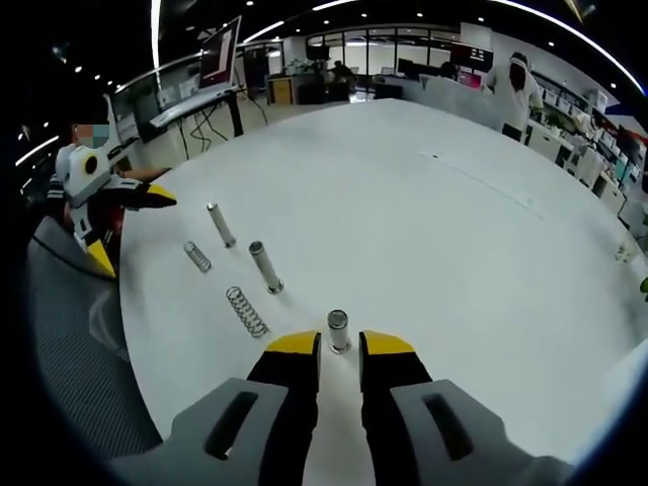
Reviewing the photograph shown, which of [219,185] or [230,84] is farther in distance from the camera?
[230,84]

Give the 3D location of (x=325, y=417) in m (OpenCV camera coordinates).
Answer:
(-0.005, 0.125, 0.114)

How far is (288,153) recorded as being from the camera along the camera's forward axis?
415mm

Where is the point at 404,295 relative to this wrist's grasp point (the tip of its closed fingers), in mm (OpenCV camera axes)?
(61, -13, 56)

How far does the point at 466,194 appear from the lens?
290mm

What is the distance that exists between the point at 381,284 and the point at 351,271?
31mm

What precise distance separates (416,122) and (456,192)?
42.9 cm

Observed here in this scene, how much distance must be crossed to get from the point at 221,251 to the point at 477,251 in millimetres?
303

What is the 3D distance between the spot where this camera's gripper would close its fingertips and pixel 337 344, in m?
0.019

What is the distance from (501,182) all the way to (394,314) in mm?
377

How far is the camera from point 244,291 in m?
0.193

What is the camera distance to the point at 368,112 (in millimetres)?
642

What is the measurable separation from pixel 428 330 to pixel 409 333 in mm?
18

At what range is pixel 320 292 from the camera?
0.623 feet

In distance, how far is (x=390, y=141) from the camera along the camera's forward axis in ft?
1.451

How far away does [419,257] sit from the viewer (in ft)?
0.690

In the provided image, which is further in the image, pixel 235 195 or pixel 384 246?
pixel 235 195

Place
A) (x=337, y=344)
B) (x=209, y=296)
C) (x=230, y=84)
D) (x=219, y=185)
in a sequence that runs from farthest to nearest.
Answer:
(x=230, y=84) > (x=219, y=185) > (x=209, y=296) > (x=337, y=344)

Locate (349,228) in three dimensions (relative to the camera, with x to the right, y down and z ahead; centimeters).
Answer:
(2.1, -1.5, 24.6)

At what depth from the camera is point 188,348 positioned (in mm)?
148

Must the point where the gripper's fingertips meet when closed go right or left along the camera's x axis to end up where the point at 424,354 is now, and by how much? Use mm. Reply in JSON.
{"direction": "right", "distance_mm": 69}

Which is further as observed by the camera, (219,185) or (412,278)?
(219,185)

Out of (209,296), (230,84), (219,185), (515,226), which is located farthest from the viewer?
(230,84)

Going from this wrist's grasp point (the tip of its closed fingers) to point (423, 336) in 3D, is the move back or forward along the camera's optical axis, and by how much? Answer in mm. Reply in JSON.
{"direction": "forward", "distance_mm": 27}

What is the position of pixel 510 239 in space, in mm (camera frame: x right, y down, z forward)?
(245, -2, 219)

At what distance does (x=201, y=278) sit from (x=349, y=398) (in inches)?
7.49

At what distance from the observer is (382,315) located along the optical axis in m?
0.170
